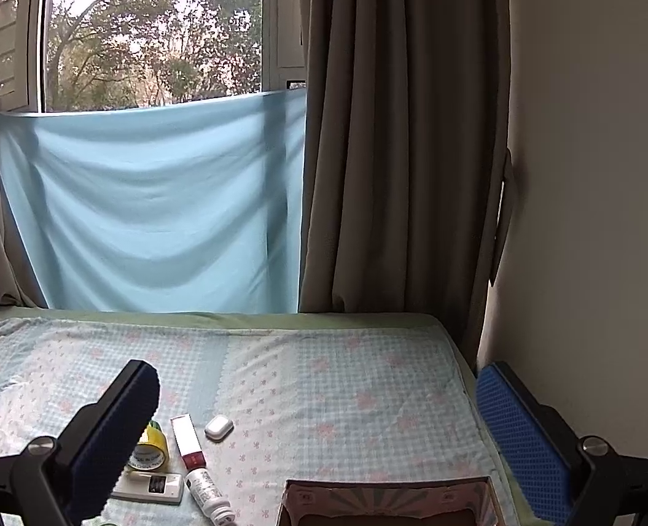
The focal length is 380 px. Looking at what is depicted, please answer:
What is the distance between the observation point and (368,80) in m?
0.852

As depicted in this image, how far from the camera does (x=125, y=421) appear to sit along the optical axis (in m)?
0.085

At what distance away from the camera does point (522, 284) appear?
0.901 m

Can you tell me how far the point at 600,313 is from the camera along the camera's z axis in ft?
1.943

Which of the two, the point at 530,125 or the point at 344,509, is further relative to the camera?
the point at 530,125

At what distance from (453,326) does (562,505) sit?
113.3 cm

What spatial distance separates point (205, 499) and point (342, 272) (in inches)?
28.55

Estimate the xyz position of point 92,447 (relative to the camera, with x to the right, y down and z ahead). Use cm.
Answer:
(-5.3, 4.3, 6.8)

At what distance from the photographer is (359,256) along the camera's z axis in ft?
3.489

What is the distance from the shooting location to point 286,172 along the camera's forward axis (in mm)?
1166

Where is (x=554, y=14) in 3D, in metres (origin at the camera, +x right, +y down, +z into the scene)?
(0.530, -0.561, 0.599)

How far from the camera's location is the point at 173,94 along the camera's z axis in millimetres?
1081

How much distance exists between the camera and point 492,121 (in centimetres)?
88.2

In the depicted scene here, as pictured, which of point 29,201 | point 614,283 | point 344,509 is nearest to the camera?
point 344,509

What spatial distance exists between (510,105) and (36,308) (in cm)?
165.9

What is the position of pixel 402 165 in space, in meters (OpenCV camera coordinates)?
(0.209, -0.258, 0.964)

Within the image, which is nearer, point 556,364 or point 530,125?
point 556,364

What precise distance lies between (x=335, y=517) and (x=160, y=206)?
1061 millimetres

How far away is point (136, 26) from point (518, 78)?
3.932ft

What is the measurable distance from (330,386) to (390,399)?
0.139 metres

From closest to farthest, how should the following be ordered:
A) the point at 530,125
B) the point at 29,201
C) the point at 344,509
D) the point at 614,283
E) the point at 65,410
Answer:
the point at 344,509
the point at 614,283
the point at 65,410
the point at 530,125
the point at 29,201

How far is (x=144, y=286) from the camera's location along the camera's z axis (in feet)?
4.204
